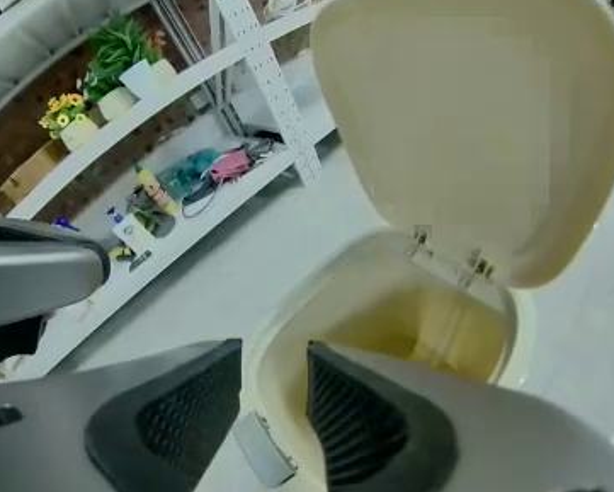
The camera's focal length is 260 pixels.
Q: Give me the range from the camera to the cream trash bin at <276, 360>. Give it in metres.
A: It's about 0.269 metres away.
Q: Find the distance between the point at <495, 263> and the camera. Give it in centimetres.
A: About 21.0 centimetres from the camera.
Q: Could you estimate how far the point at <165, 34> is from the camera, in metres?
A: It's 0.861 metres away.
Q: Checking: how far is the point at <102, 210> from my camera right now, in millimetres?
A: Depth: 1060 millimetres.
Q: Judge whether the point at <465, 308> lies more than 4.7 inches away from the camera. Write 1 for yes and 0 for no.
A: 1
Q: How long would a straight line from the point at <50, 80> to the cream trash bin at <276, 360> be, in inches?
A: approx 56.5 inches
